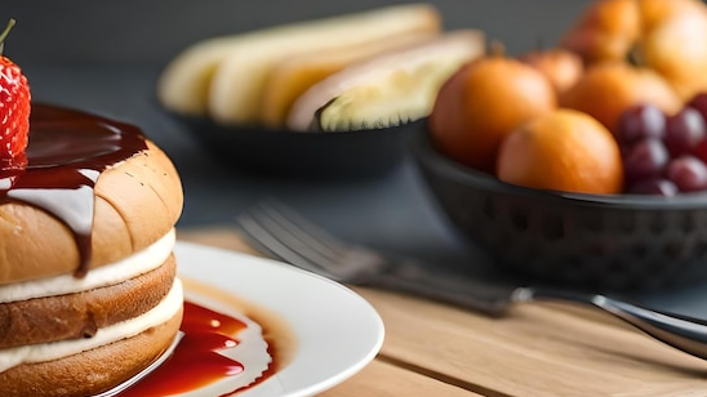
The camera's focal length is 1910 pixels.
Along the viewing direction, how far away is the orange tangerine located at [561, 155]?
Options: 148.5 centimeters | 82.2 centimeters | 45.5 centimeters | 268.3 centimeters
82.2 centimeters
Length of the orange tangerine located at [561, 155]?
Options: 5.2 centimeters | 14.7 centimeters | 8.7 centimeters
5.2 centimeters
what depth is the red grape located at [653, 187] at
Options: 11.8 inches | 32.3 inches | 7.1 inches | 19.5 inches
32.3 inches
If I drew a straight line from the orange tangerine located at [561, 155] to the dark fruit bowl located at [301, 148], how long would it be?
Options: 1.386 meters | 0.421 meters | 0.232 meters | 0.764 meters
0.232 meters
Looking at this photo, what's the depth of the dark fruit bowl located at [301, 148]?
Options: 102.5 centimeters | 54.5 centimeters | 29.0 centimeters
102.5 centimeters
